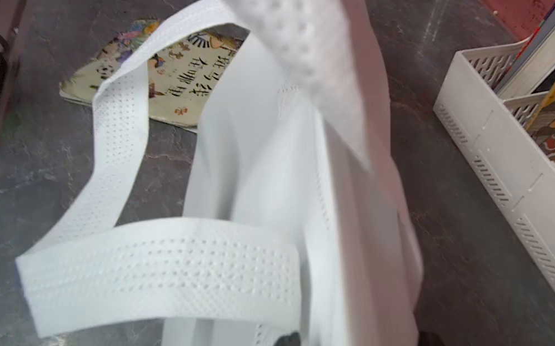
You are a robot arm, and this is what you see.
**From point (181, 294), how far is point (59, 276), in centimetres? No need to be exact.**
5 cm

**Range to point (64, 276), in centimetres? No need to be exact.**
14 cm

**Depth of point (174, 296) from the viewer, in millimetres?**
120 mm

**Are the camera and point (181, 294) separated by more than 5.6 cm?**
Yes

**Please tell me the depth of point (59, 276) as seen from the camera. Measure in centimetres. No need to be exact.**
14 cm

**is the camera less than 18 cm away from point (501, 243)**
No

